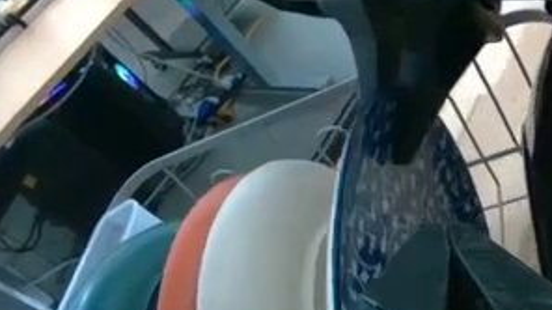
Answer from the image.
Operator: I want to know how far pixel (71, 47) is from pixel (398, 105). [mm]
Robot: about 1671 mm
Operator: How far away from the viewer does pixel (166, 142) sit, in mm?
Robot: about 2721 mm
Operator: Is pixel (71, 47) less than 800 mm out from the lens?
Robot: no
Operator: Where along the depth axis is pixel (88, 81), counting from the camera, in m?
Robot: about 2.499 m
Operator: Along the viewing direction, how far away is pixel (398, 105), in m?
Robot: about 0.261 m
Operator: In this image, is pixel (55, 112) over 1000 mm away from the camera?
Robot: yes
